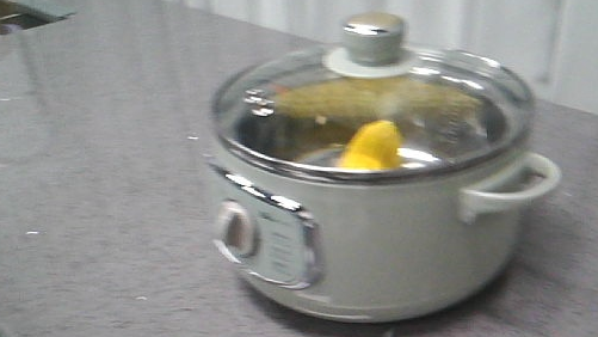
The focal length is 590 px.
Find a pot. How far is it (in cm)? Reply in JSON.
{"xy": [390, 241], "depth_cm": 37.2}
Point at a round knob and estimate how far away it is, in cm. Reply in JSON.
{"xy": [373, 35], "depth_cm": 40.4}
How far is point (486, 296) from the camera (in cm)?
46.8
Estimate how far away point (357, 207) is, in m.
0.356
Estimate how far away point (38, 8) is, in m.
1.156
